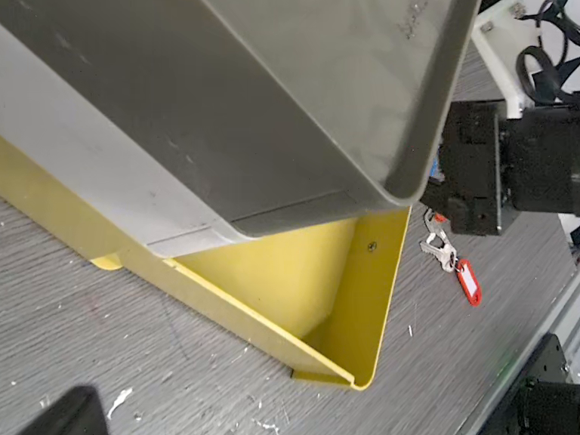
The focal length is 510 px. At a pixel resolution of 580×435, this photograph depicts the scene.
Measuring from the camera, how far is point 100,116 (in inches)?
6.18

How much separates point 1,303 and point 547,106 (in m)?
0.293

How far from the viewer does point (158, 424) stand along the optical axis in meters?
0.313

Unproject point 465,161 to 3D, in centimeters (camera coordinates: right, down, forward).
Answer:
(9.5, -2.9, 26.1)

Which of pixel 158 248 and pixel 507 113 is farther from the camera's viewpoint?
pixel 507 113

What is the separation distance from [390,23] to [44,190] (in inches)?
6.52

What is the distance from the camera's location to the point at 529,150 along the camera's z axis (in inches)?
10.03

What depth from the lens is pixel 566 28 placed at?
661 mm

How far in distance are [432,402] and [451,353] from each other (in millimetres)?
48

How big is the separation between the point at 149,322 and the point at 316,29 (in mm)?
226

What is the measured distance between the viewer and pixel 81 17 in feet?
0.399

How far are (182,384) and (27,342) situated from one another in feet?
0.291

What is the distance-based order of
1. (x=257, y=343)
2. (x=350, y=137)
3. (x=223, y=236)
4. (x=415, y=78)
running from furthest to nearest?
(x=257, y=343), (x=223, y=236), (x=415, y=78), (x=350, y=137)

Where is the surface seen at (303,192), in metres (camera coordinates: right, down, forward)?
(0.005, -0.008, 0.146)

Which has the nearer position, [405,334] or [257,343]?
[257,343]

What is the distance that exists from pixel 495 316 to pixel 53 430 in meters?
0.526

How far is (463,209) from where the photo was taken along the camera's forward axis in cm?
26.4

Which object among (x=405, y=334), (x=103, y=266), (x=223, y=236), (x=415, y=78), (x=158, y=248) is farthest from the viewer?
(x=405, y=334)

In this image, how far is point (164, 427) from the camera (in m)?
0.315

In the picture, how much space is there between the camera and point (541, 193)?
0.259m

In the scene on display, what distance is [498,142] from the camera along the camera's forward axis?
9.83 inches

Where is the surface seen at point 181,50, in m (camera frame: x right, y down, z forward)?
(-0.024, -0.037, 0.116)

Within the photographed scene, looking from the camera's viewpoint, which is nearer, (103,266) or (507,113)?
(507,113)
